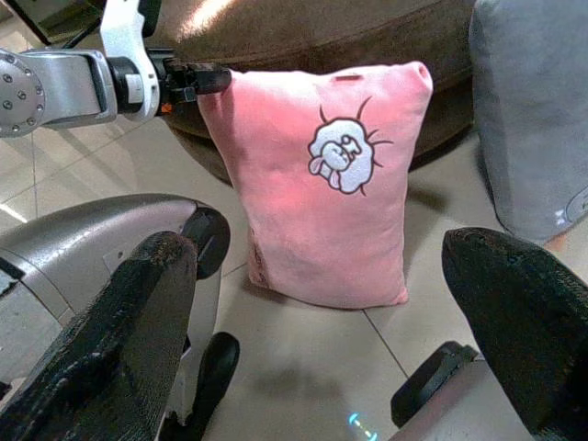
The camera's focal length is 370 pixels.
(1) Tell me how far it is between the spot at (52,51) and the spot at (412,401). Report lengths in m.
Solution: ~0.369 m.
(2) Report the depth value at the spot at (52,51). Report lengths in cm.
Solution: ~27.6 cm.
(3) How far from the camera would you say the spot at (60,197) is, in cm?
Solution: ~93.7 cm.
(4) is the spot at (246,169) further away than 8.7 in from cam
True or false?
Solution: True.
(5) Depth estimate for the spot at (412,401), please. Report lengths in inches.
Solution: ~10.6 in.
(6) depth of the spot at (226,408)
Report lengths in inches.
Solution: ~23.1 in.
